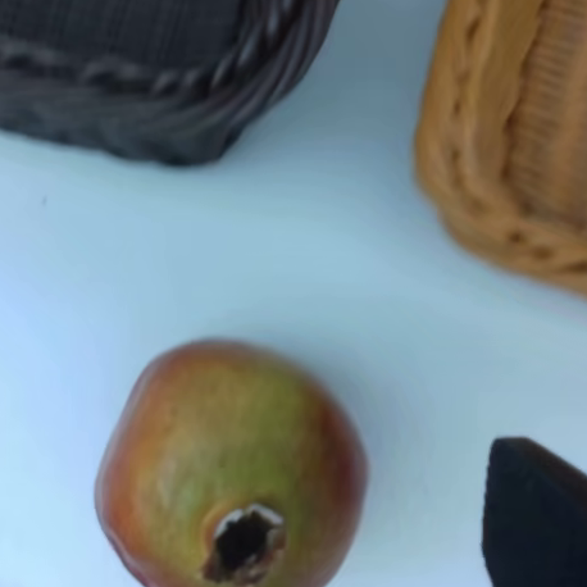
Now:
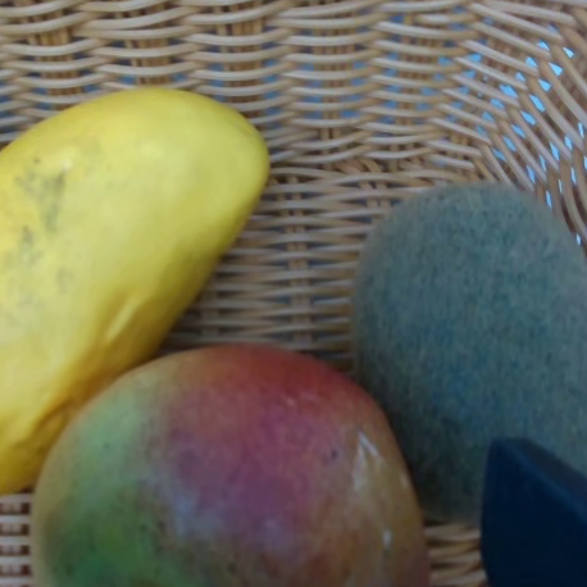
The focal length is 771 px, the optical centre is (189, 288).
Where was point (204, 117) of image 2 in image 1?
out of view
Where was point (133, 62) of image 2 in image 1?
out of view
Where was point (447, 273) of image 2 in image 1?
out of view
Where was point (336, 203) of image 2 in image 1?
out of view
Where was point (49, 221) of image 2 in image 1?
out of view
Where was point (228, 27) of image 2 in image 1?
out of view
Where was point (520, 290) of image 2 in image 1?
out of view
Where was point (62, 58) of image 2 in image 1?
out of view
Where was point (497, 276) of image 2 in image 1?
out of view
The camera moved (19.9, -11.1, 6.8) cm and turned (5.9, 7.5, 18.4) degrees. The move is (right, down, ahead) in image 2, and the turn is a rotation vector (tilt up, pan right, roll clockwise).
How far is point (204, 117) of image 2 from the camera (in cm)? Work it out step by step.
Same point in image 1: out of view, so can't triangulate
Depth by eye ≈ 18.5 cm
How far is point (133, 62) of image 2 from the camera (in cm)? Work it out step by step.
Same point in image 1: out of view, so can't triangulate
Depth by eye ≈ 19.7 cm
